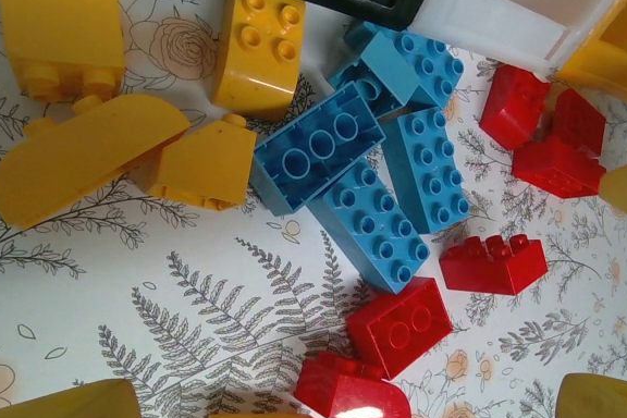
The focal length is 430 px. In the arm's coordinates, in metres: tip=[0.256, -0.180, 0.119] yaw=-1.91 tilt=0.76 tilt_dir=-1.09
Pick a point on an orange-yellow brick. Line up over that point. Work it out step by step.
Orange-yellow brick: at (201, 171)
Going straight down, the gripper lands at: (214, 336)
Gap right in the picture ≈ -0.015 m
Gap up in the picture ≈ 0.063 m
Picture right, in the arm's axes = (cos(yaw), sin(yaw)) = (cos(-1.91), sin(-1.91)) = (-0.333, -0.943)
Picture up, in the arm's axes = (-sin(yaw), cos(yaw)) = (0.943, -0.333)
Move = gap right × picture right + gap up × picture up = -0.015 × (-0.333, -0.943) + 0.063 × (0.943, -0.333) = (0.064, -0.007) m
Target = tip + move = (0.256, -0.180) + (0.064, -0.007) = (0.320, -0.187) m
Distance to move = √(0.064² + (-0.007)²) = 0.064 m
Lined up before the move (within 0.02 m)? 0.064 ≥ 0.02, so no
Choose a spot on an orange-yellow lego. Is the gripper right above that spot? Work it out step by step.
Orange-yellow lego: at (257, 68)
Going straight down, the gripper lands at: (214, 336)
Gap right in the picture ≈ 0.010 m
Gap up in the picture ≈ 0.112 m
Picture right, in the arm's axes = (cos(yaw), sin(yaw)) = (cos(-1.91), sin(-1.91)) = (-0.333, -0.943)
Picture up, in the arm's axes = (-sin(yaw), cos(yaw)) = (0.943, -0.333)
Move = gap right × picture right + gap up × picture up = 0.010 × (-0.333, -0.943) + 0.112 × (0.943, -0.333) = (0.102, -0.047) m
Target = tip + move = (0.256, -0.180) + (0.102, -0.047) = (0.358, -0.227) m
Distance to move = √(0.102² + (-0.047)²) = 0.112 m
Lined up (within 0.02 m)? 0.112 ≥ 0.02, so no
